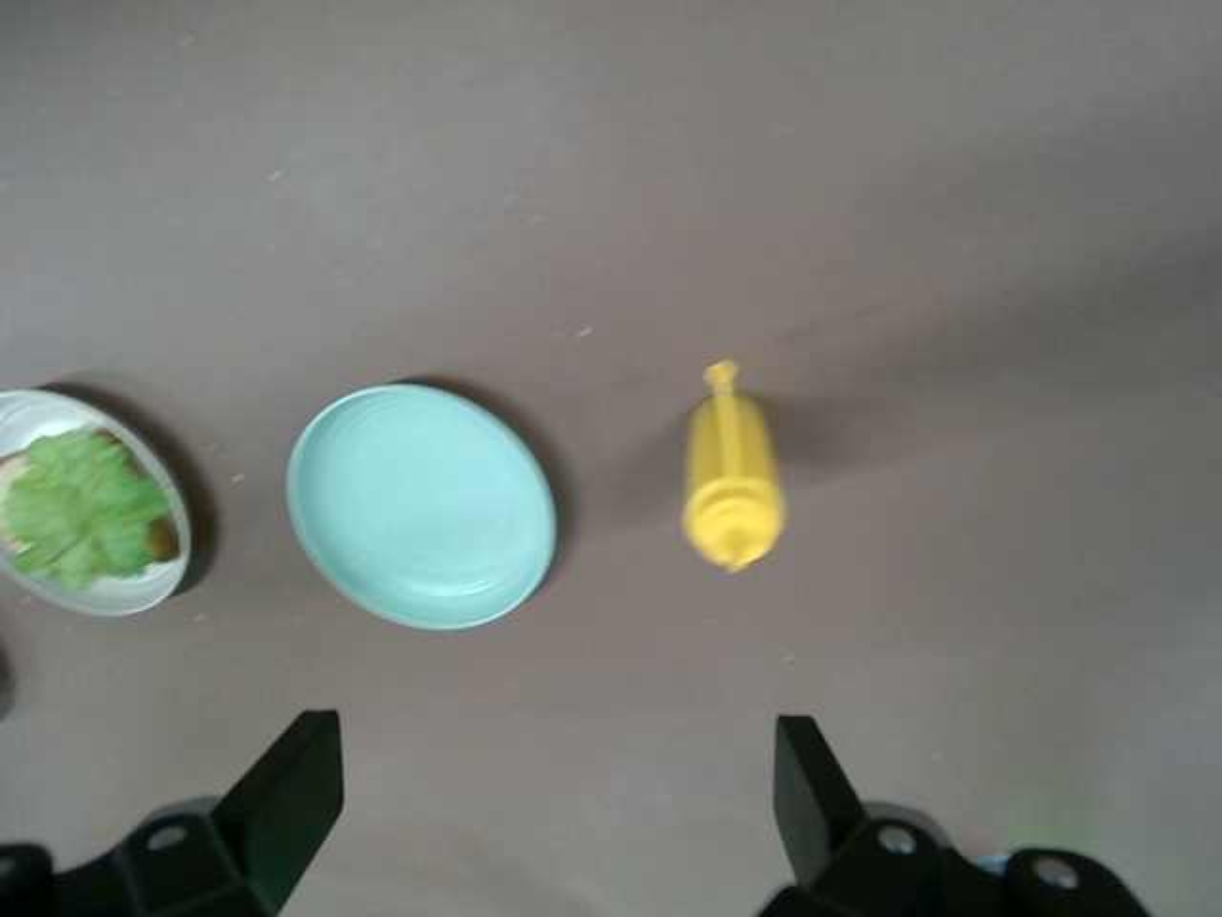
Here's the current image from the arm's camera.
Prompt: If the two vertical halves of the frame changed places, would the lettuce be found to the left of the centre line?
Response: No

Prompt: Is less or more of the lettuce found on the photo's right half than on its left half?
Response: Less

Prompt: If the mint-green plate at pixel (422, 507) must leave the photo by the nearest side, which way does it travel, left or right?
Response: Left

